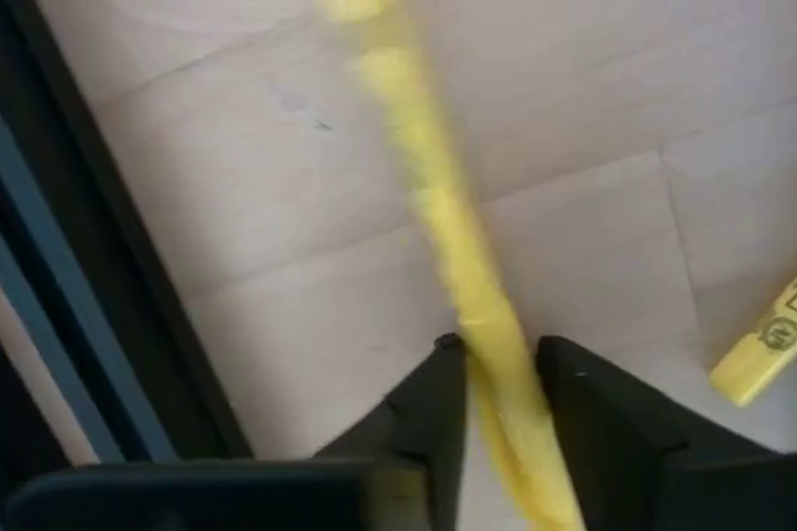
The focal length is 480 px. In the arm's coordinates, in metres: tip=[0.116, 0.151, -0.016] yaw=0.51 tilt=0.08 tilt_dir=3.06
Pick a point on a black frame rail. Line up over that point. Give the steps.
Black frame rail: at (71, 266)
Where the gripper would land: (502, 354)
Offset right in the image ≈ -0.085 m
Offset up in the image ≈ 0.024 m
Image right, in the arm's axes = (cos(yaw), sin(yaw)) = (cos(0.51), sin(0.51)) = (0.873, 0.488)
Image up, in the arm's axes = (-sin(yaw), cos(yaw)) = (-0.488, 0.873)
Move = offset right × image right + offset up × image up = -0.085 × (0.873, 0.488) + 0.024 × (-0.488, 0.873) = (-0.086, -0.021) m
Goal = tip + move = (0.116, 0.151) + (-0.086, -0.021) = (0.030, 0.130) m
Distance to move = √((-0.086)² + (-0.021)²) = 0.089 m
Lined up before moving (within 0.02 m)? 0.089 ≥ 0.02, so no
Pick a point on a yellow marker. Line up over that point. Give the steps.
Yellow marker: at (455, 251)
Where the gripper would land: (502, 354)
Offset right in the image ≈ -0.010 m
Offset up in the image ≈ 0.027 m
Image right, in the arm's axes = (cos(yaw), sin(yaw)) = (cos(0.51), sin(0.51)) = (0.873, 0.488)
Image up, in the arm's axes = (-sin(yaw), cos(yaw)) = (-0.488, 0.873)
Move = offset right × image right + offset up × image up = -0.010 × (0.873, 0.488) + 0.027 × (-0.488, 0.873) = (-0.022, 0.019) m
Goal = tip + move = (0.116, 0.151) + (-0.022, 0.019) = (0.094, 0.170) m
Distance to move = √((-0.022)² + 0.019²) = 0.029 m
Lined up before moving (within 0.02 m)? 0.029 ≥ 0.02, so no
